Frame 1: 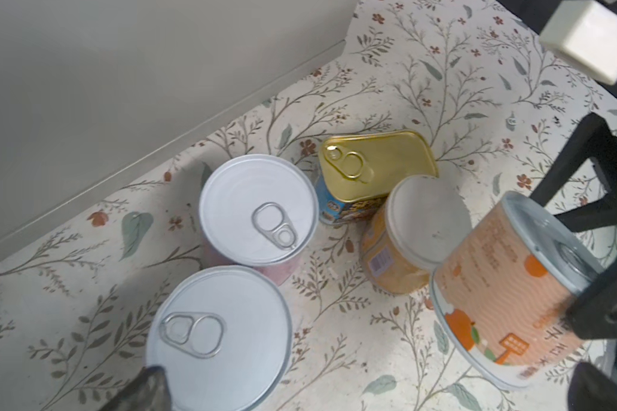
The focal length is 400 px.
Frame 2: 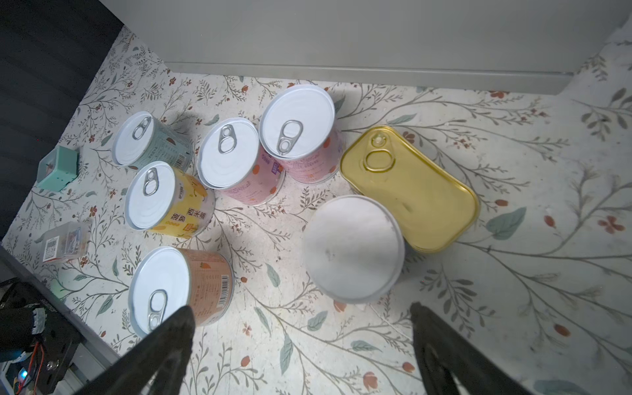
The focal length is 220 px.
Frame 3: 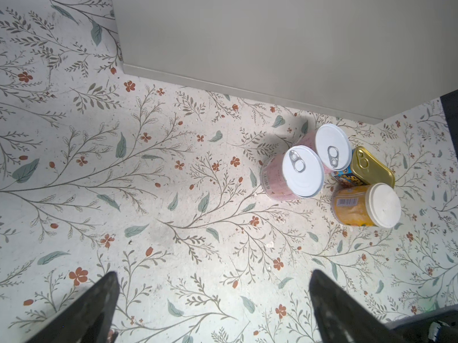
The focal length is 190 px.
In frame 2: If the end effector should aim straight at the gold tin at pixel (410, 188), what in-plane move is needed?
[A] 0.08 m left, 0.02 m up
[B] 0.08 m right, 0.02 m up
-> B
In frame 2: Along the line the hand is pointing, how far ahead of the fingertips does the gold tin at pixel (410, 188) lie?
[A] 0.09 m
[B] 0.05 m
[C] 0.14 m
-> A
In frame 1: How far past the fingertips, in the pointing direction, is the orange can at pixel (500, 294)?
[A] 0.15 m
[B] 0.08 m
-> B
